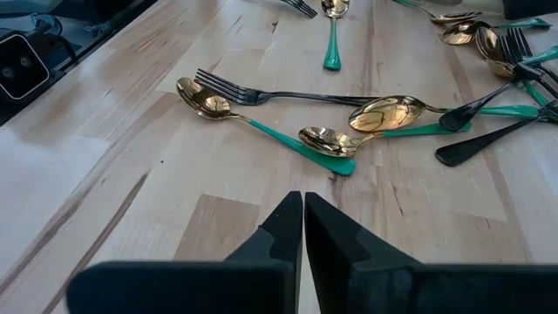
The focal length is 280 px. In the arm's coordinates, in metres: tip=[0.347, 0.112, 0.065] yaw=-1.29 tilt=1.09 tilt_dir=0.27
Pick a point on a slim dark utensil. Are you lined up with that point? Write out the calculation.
Slim dark utensil: at (454, 153)
Going straight down, the gripper lands at: (293, 276)
Offset right in the image ≈ 0.140 m
Offset up in the image ≈ 0.102 m
Image right, in the arm's axes = (cos(yaw), sin(yaw)) = (cos(-1.29), sin(-1.29)) = (0.277, -0.961)
Image up, in the arm's axes = (-sin(yaw), cos(yaw)) = (0.961, 0.277)
Move = offset right · image right + offset up · image up = 0.140 · (0.277, -0.961) + 0.102 · (0.961, 0.277) = (0.137, -0.106) m
Goal = tip + move = (0.347, 0.112) + (0.137, -0.106) = (0.484, 0.006) m
Distance to move = √(0.137² + (-0.106)²) = 0.173 m
Lined up (within 0.02 m)? 0.173 ≥ 0.02, so no
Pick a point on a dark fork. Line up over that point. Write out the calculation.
Dark fork: at (247, 96)
Going straight down, the gripper lands at: (293, 276)
Offset right in the image ≈ -0.040 m
Offset up in the image ≈ 0.167 m
Image right, in the arm's axes = (cos(yaw), sin(yaw)) = (cos(-1.29), sin(-1.29)) = (0.277, -0.961)
Image up, in the arm's axes = (-sin(yaw), cos(yaw)) = (0.961, 0.277)
Move = offset right · image right + offset up · image up = -0.040 · (0.277, -0.961) + 0.167 · (0.961, 0.277) = (0.149, 0.085) m
Goal = tip + move = (0.347, 0.112) + (0.149, 0.085) = (0.496, 0.197) m
Distance to move = √(0.149² + 0.085²) = 0.172 m
Lined up before the move (within 0.02 m)? 0.172 ≥ 0.02, so no
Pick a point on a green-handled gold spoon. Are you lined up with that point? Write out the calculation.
Green-handled gold spoon: at (210, 105)
Going straight down, the gripper lands at: (293, 276)
Offset right in the image ≈ -0.070 m
Offset up in the image ≈ 0.143 m
Image right, in the arm's axes = (cos(yaw), sin(yaw)) = (cos(-1.29), sin(-1.29)) = (0.277, -0.961)
Image up, in the arm's axes = (-sin(yaw), cos(yaw)) = (0.961, 0.277)
Move = offset right · image right + offset up · image up = -0.070 · (0.277, -0.961) + 0.143 · (0.961, 0.277) = (0.118, 0.107) m
Goal = tip + move = (0.347, 0.112) + (0.118, 0.107) = (0.465, 0.219) m
Distance to move = √(0.118² + 0.107²) = 0.159 m
Lined up (within 0.02 m)? 0.159 ≥ 0.02, so no
